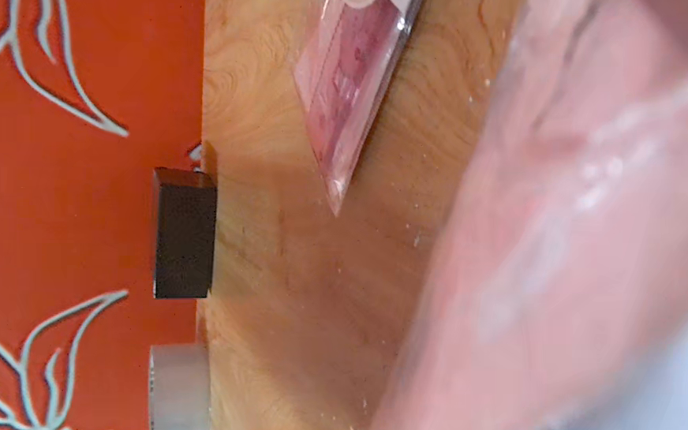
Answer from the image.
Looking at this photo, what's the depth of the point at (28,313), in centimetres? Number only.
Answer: 63
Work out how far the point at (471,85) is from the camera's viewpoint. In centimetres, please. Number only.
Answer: 15
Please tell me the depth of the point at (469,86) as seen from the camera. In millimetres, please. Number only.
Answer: 153
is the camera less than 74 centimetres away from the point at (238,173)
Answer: Yep.
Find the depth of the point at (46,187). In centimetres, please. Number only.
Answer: 63
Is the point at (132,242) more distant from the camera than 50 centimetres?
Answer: Yep.
